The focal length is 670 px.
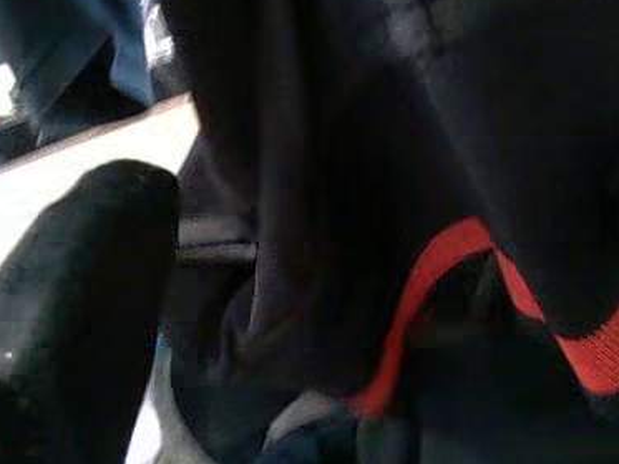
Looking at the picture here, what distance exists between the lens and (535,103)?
0.09 metres

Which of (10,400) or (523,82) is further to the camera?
(523,82)

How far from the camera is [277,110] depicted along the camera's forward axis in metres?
0.11

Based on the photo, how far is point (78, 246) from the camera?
71 millimetres

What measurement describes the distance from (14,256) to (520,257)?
0.232ft

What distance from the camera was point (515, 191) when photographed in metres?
0.09

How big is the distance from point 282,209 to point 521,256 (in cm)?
4.2

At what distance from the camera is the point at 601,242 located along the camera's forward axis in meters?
0.10

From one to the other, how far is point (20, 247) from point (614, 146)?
0.08m

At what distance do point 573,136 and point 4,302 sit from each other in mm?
73

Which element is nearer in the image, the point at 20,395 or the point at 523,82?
the point at 20,395

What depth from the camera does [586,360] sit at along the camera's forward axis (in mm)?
111

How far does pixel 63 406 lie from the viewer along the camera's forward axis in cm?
6.2

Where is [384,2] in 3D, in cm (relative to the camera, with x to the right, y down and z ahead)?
(1.0, -3.1, 8.7)

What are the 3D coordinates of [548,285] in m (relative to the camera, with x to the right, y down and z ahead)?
(0.037, 0.008, 0.103)

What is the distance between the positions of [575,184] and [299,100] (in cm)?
4.4

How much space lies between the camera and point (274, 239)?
0.12m

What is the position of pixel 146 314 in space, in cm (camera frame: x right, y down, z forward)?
(-2.0, 1.0, 8.3)

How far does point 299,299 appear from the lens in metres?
0.14

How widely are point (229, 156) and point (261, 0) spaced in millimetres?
30
